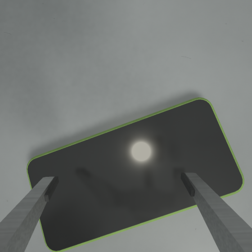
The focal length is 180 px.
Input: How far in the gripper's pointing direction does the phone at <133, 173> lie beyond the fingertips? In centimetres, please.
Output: Approx. 1.5 cm.
